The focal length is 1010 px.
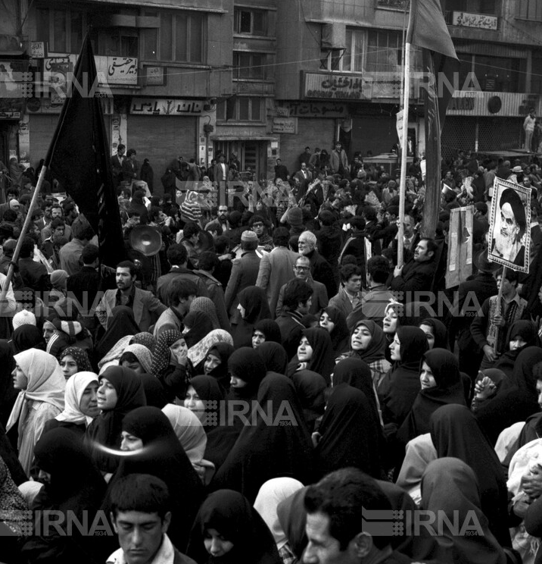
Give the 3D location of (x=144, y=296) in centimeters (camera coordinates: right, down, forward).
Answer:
(-86, 10, 689)

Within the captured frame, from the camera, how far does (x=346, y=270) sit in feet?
23.5

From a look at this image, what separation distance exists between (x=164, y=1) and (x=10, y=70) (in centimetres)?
478

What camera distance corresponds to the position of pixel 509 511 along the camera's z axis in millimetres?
3751

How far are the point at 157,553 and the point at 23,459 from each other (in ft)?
6.77

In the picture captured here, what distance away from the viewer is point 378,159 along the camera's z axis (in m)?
27.9

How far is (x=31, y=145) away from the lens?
865 inches

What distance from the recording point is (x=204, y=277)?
23.8 ft

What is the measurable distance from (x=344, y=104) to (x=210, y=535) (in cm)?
2709

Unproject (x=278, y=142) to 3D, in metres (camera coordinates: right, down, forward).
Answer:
(0.22, -3.84, 27.98)

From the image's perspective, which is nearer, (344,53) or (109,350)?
(109,350)

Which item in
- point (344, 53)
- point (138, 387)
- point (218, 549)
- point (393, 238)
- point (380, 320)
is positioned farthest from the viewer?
point (344, 53)

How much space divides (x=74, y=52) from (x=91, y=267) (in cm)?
1683

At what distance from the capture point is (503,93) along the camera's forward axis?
32907 millimetres

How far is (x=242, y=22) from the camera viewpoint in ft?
89.4

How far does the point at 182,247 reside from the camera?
24.0 feet

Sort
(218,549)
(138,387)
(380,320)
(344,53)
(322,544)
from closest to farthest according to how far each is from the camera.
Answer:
(322,544)
(218,549)
(138,387)
(380,320)
(344,53)

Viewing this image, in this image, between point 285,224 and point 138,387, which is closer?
point 138,387

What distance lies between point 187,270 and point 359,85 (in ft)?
74.0

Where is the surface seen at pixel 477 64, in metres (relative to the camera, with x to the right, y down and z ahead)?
(6.75, -7.12, 33.22)

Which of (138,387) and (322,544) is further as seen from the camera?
(138,387)

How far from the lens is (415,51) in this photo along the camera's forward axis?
74.0 feet

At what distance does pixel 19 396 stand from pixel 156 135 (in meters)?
20.3
